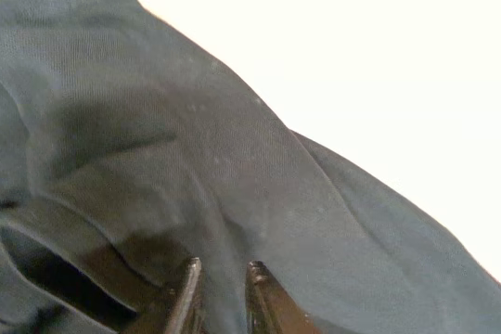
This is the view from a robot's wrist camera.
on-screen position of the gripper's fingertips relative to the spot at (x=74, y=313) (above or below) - Above
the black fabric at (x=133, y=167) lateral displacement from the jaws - Left 4.7 cm
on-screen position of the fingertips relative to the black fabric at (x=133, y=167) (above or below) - Below
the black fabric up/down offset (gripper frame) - Up 0.3 cm
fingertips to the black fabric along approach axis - 7.0 cm
